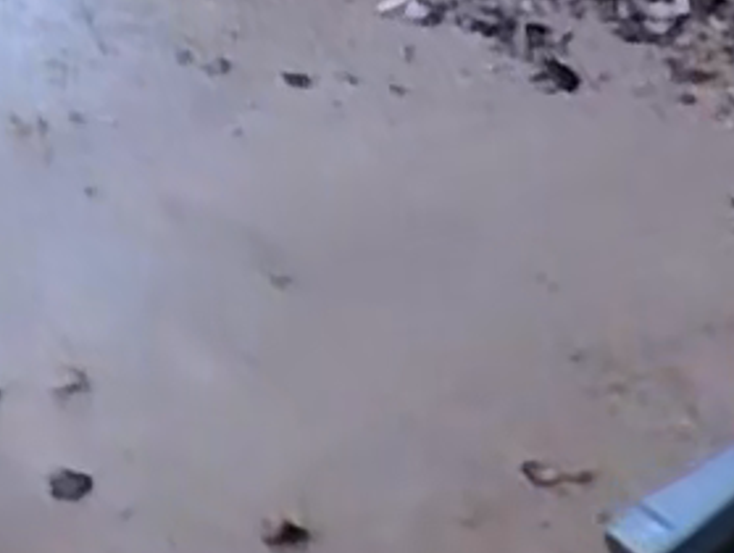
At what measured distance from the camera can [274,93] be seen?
4.468 feet

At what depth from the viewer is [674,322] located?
112.7 centimetres

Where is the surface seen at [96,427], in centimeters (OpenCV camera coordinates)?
(-19.1, 10.7, 105.5)

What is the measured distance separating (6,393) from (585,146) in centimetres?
52.7

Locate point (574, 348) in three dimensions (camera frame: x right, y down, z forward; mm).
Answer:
(149, 52, 1096)

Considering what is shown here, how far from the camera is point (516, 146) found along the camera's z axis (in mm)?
1297

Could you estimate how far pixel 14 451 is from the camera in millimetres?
1058

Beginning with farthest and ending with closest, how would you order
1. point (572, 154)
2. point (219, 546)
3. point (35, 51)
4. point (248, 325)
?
point (35, 51), point (572, 154), point (248, 325), point (219, 546)

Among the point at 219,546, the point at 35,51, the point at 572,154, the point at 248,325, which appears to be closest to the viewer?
the point at 219,546

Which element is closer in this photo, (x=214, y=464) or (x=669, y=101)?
(x=214, y=464)

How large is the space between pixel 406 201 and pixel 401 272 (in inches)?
3.60

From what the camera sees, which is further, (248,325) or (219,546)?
(248,325)

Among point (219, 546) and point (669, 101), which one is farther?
point (669, 101)

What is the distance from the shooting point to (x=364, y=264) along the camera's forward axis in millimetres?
1182

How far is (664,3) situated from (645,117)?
16.5cm

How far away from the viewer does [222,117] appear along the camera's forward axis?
53.74 inches

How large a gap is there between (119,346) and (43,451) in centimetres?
10.6

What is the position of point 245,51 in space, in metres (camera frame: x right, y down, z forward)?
(-0.115, -0.214, 1.433)

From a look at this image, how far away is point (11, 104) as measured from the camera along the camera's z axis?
138.3 centimetres

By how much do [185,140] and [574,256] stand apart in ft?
1.23

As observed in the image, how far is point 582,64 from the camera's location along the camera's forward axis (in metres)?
1.38

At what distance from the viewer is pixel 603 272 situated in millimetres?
1159

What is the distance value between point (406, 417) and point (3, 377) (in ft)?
1.00
